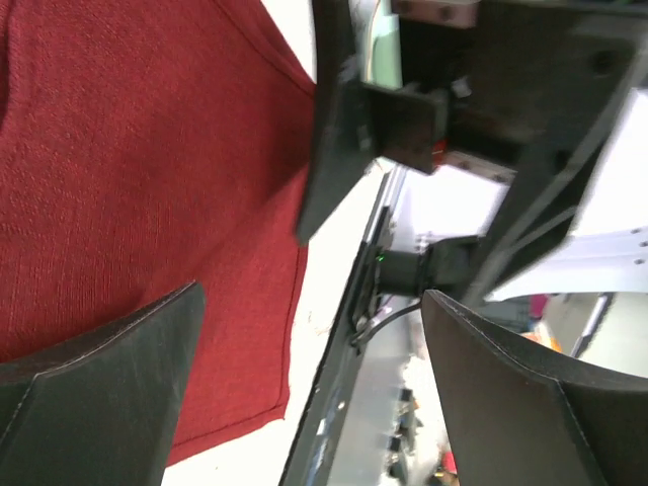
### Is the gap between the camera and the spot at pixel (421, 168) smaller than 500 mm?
Yes

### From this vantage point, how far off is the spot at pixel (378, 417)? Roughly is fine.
About 691 mm

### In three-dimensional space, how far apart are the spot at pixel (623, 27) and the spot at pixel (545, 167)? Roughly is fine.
About 45 mm

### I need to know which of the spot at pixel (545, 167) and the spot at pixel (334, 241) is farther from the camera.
The spot at pixel (334, 241)

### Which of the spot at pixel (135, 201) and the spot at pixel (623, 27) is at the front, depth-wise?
The spot at pixel (623, 27)

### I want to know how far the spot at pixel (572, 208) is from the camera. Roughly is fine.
About 164 mm

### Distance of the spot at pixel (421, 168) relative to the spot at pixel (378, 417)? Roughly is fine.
About 578 mm

